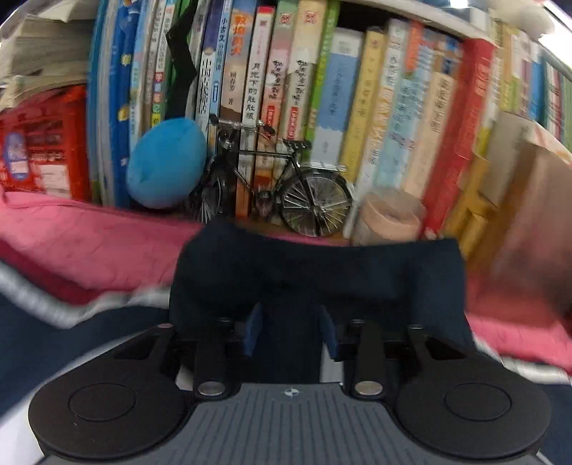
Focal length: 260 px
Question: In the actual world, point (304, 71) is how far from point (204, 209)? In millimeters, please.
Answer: 161

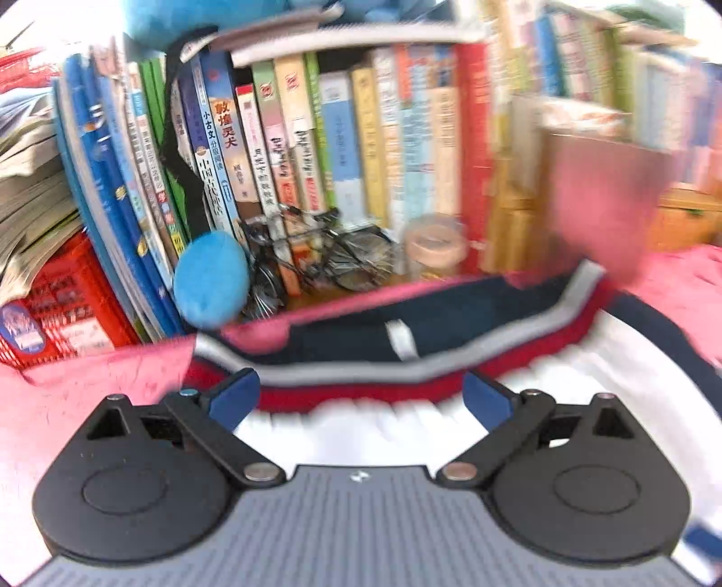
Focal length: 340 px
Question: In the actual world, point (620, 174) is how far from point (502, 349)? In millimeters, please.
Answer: 193

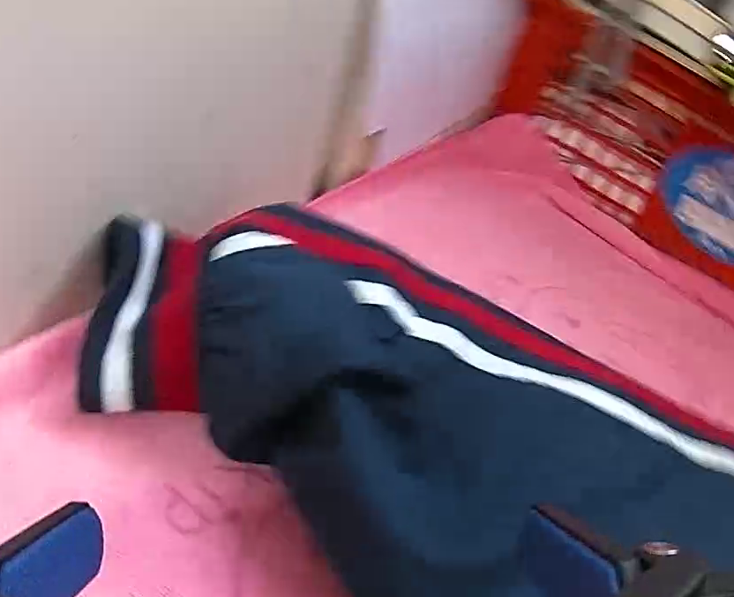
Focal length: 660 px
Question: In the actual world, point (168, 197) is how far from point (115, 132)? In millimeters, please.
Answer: 44

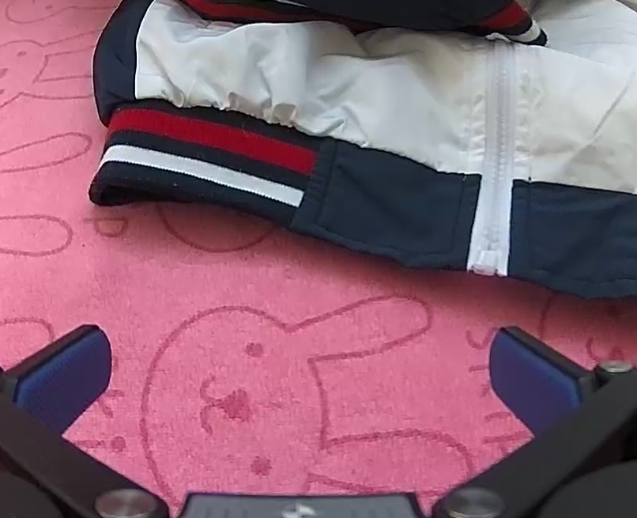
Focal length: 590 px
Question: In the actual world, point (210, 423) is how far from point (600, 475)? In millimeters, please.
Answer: 136

